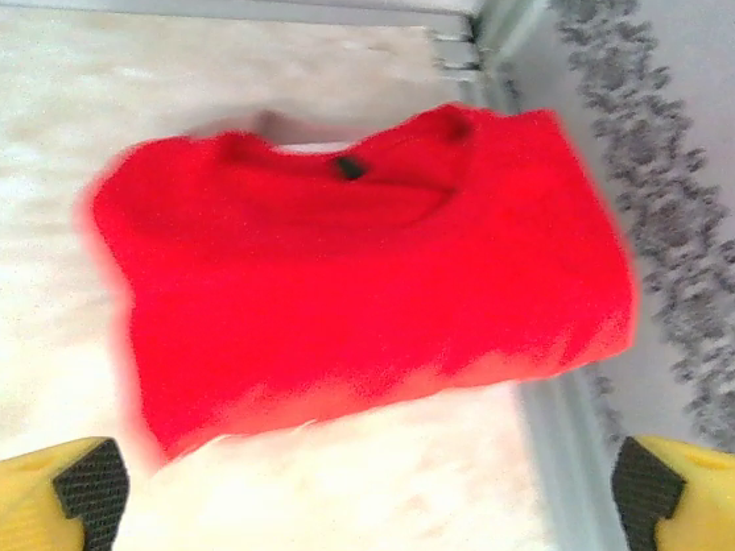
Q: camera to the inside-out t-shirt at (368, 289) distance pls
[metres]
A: 0.254 metres.
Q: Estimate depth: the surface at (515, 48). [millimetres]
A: 462 millimetres.
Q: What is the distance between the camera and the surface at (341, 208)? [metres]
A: 0.278 metres.
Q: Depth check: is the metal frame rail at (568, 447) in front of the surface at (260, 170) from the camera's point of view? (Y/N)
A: N.
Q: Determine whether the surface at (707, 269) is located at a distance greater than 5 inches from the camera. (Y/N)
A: Y.
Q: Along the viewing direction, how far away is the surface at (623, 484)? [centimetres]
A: 9.2 centimetres.
